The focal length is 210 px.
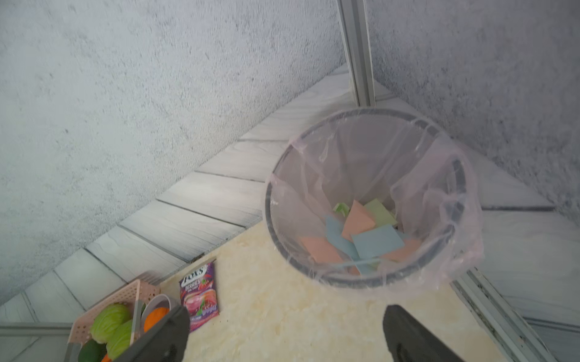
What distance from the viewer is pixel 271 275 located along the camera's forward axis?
52.3 centimetres

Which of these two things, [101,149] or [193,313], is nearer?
[101,149]

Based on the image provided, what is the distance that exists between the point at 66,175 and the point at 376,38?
651 millimetres

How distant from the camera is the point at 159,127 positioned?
0.40m

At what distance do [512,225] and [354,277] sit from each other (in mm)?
254

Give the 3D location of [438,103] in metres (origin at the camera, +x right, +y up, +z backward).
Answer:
(0.220, 0.106, -0.312)

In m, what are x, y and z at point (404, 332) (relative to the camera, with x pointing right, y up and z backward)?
(0.043, -0.053, -0.076)

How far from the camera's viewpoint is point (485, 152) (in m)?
0.27

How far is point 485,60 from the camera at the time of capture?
8.86 inches

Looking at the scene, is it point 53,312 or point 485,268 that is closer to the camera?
point 485,268

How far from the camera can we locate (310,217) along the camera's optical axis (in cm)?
34.3

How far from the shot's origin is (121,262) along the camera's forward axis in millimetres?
594

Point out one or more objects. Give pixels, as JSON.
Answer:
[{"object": "lined mesh bin", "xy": [271, 225]}]

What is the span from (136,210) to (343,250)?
0.51m

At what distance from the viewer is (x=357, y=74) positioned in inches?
16.99

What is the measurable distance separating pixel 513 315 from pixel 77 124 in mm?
791

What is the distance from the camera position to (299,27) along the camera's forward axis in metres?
0.38

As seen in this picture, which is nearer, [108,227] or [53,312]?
[108,227]
